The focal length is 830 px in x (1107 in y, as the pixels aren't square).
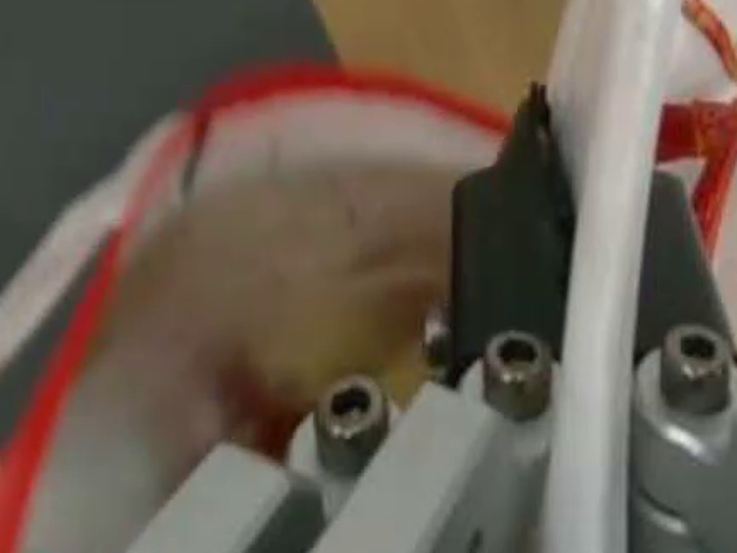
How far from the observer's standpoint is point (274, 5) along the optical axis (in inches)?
18.99

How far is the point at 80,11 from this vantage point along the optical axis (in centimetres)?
42.6

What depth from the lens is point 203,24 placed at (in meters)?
0.458

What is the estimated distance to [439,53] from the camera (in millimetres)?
542

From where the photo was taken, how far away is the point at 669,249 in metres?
0.112

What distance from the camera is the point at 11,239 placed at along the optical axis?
395mm

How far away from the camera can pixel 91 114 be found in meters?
0.420

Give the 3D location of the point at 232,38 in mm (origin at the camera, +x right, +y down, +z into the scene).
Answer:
(-75, -100, 466)

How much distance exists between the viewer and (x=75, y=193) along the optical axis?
0.412 meters

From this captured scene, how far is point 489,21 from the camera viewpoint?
1.873 feet
